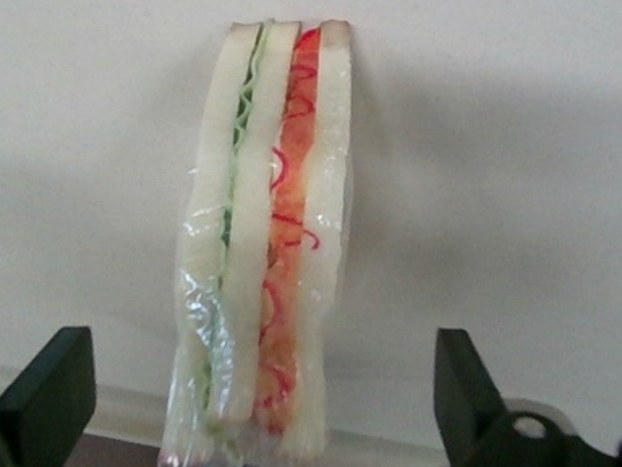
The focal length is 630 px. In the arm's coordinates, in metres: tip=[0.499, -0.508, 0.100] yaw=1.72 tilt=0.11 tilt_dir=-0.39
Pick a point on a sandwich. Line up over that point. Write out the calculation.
Sandwich: at (271, 227)
Going straight down, the gripper lands at: (277, 299)
Gap right in the image ~ -0.003 m
Gap up in the image ~ 0.016 m
Image right, in the arm's axes = (cos(yaw), sin(yaw)) = (cos(1.72), sin(1.72)) = (-0.149, 0.989)
Image up, in the arm's axes = (-sin(yaw), cos(yaw)) = (-0.989, -0.149)
Move = gap right * image right + gap up * image up = -0.003 * (-0.149, 0.989) + 0.016 * (-0.989, -0.149) = (-0.015, -0.005) m
Target = tip + move = (0.499, -0.508) + (-0.015, -0.005) = (0.484, -0.513) m
Length of the move = sqrt((-0.015)**2 + (-0.005)**2) = 0.016 m
Lined up before moving (within 0.02 m)? 0.016 < 0.02, so yes
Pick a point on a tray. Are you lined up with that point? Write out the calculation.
Tray: at (572, 65)
Going straight down, the gripper lands at: (277, 299)
Gap right in the image ~ 0.107 m
Gap up in the image ~ 0.057 m
Image right, in the arm's axes = (cos(yaw), sin(yaw)) = (cos(1.72), sin(1.72)) = (-0.149, 0.989)
Image up, in the arm's axes = (-sin(yaw), cos(yaw)) = (-0.989, -0.149)
Move = gap right * image right + gap up * image up = 0.107 * (-0.149, 0.989) + 0.057 * (-0.989, -0.149) = (-0.072, 0.097) m
Target = tip + move = (0.499, -0.508) + (-0.072, 0.097) = (0.427, -0.411) m
Length of the move = sqrt((-0.072)**2 + 0.097**2) = 0.121 m
Lined up (within 0.02 m)? 0.121 >= 0.02, so no
